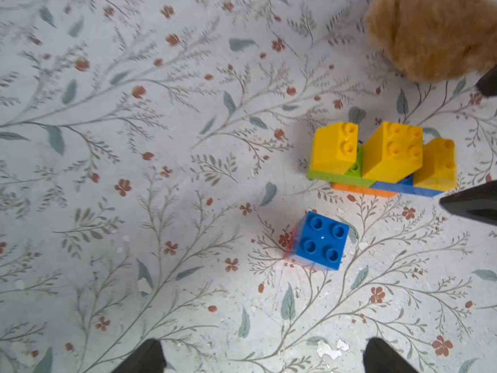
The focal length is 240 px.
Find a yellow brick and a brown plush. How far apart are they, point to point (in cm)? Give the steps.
Yellow brick: at (393, 146), depth ~ 17.8 cm
Brown plush: at (442, 38), depth ~ 21.5 cm
Offset in the image plane ~ 11.7 cm
Depth offset = 21.5 - 17.8 = 3.7 cm
Straight-line distance = sqrt(offset in the image plane**2 + depth offset**2) = sqrt(11.7**2 + 3.7**2) = 12.3 cm
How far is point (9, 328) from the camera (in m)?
0.222
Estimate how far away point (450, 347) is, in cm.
22.6
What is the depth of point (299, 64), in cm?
28.1
